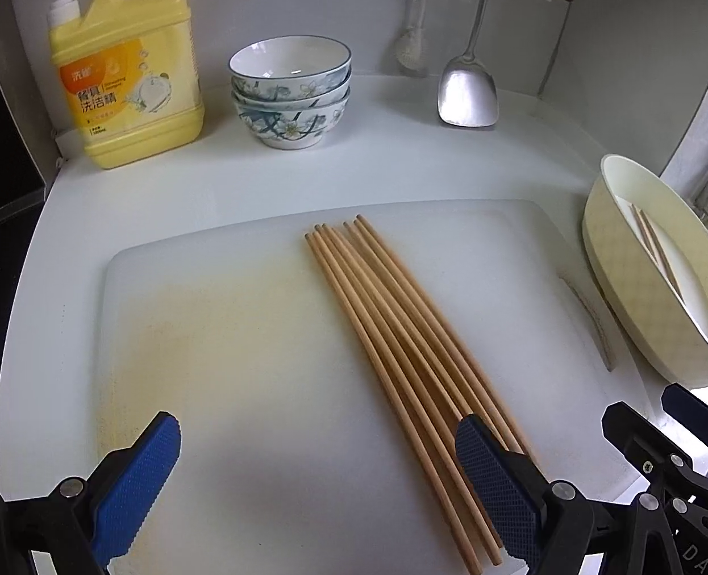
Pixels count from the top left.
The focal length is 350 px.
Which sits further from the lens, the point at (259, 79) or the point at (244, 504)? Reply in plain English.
In terms of distance to the camera, between the point at (244, 504) and the point at (259, 79) the larger belongs to the point at (259, 79).
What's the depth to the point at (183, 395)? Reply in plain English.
The point at (183, 395) has a depth from the camera of 169 mm.
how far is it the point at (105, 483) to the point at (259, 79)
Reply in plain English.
distance from the point at (105, 483) to the point at (259, 79) is roughly 292 mm
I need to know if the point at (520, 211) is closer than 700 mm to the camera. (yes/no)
yes
